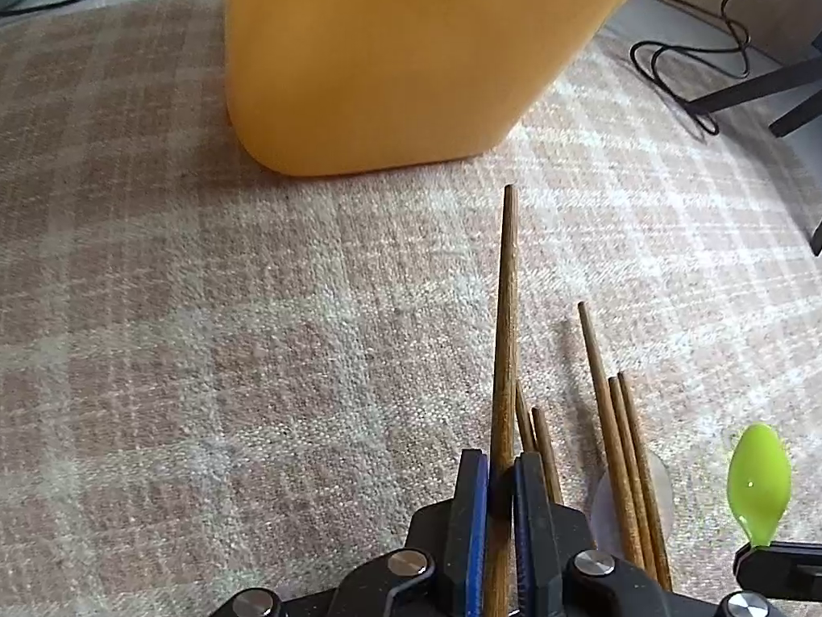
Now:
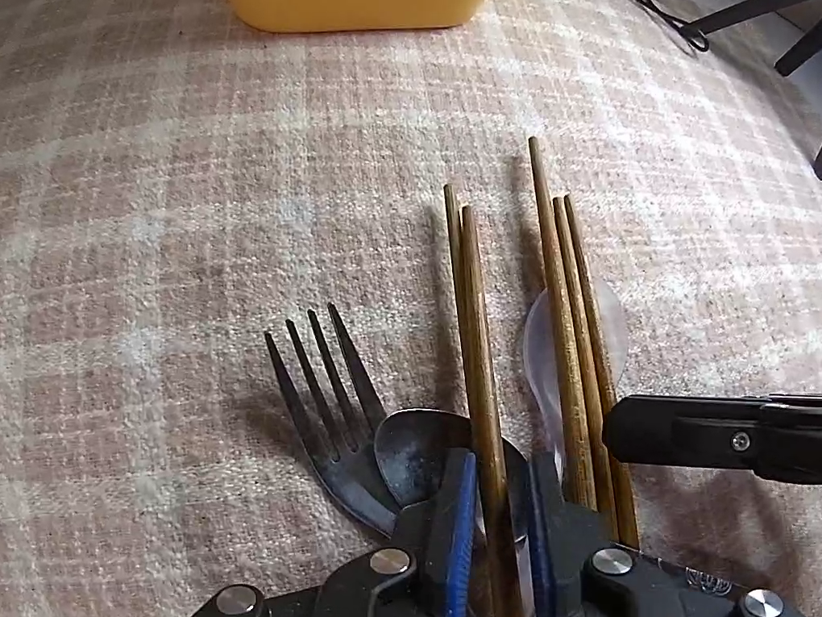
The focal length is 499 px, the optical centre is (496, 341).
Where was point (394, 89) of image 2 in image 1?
[438, 250]
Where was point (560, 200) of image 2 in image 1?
[615, 379]
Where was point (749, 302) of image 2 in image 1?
[763, 422]
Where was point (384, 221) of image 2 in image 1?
[455, 424]
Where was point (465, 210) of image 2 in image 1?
[533, 408]
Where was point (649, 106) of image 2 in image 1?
[673, 221]
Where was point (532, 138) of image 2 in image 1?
[580, 300]
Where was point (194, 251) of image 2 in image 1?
[270, 484]
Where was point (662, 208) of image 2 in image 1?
[692, 348]
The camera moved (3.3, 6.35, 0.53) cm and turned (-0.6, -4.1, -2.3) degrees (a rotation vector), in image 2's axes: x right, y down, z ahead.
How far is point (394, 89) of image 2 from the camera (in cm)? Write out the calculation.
Same point in image 1: (438, 250)
Lens distortion: too large to triangulate
Estimated depth ≈ 17.5 cm
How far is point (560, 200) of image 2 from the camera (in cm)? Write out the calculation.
Same point in image 1: (615, 379)
Lens distortion: small
With the camera's turn undone = (615, 379) rotated by (0.6, 4.1, 2.3) degrees = (652, 380)
Parallax in y = 380 − 200 = 180 px
Pixels from centre = 380 − 341 = 39 px
Depth = (focal length × move down − pixels from centre × move ahead) / parallax = (499 × 6.35 − 39 × 0.53) / 180 = (3168.65 − 20.67) / 180 = 3147.98 / 180 = 17.5 cm
